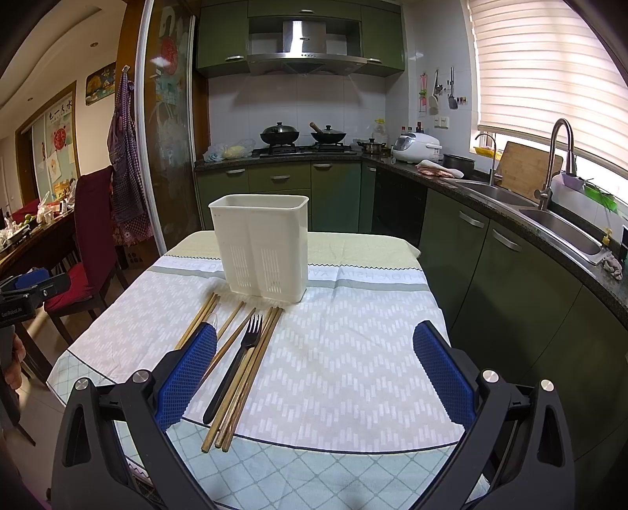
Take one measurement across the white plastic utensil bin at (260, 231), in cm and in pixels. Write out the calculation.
Real size ~ 16.1 cm
Opposite edges: (257, 295), (258, 194)
Size in the image = sqrt((258 - 257)**2 + (295 - 194)**2) = 101 px
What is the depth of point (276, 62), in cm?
141.2
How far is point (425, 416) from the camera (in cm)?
19.9
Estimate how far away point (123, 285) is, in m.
1.220
